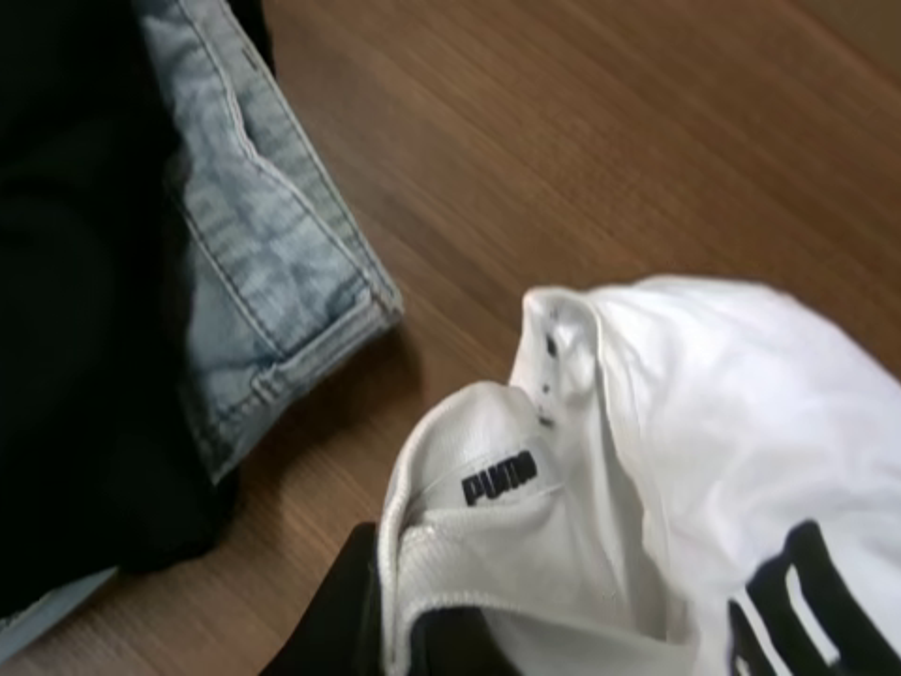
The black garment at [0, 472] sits 115 millimeters from the gripper's fingertips.
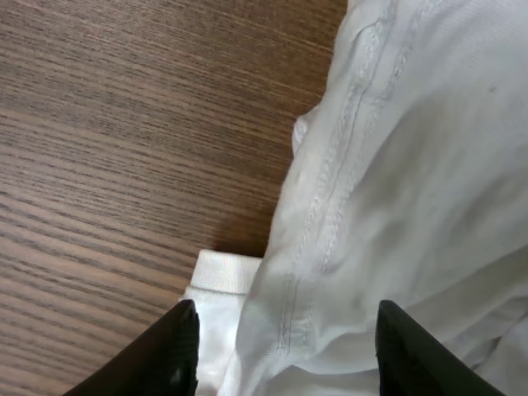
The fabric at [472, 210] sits 82 millimeters from the gripper's fingertips.
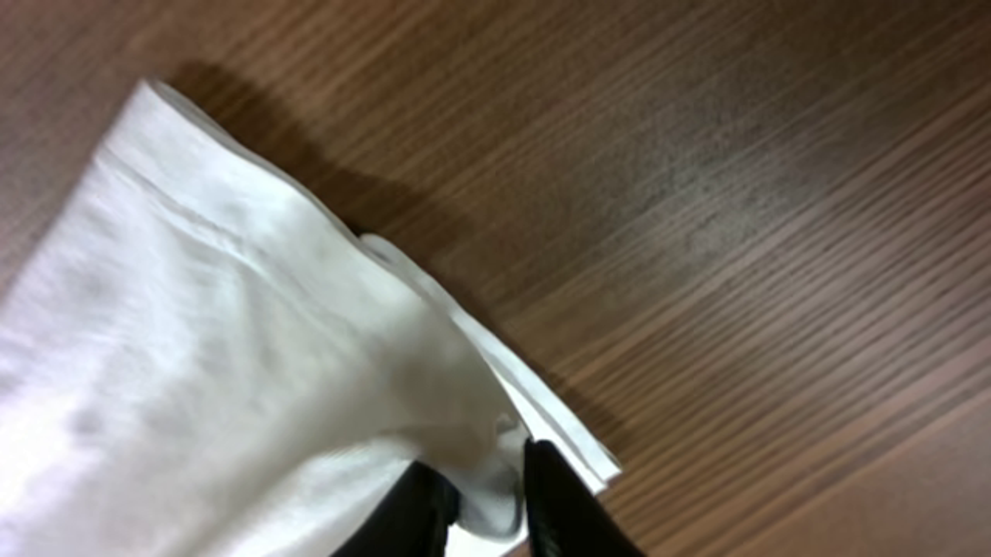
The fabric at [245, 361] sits 97 millimeters from the gripper's fingertips.
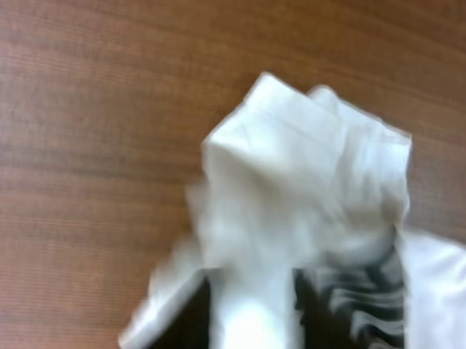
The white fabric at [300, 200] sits 130 millimeters from the gripper's fingertips.
